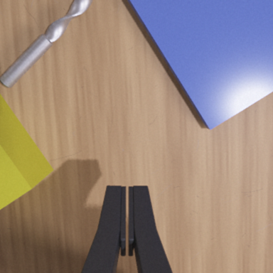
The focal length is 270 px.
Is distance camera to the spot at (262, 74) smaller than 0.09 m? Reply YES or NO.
NO.
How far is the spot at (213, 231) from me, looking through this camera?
0.174 m.
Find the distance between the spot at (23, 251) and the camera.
0.176 m.
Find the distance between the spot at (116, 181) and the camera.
0.170 m.
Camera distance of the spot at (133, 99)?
0.163 m.
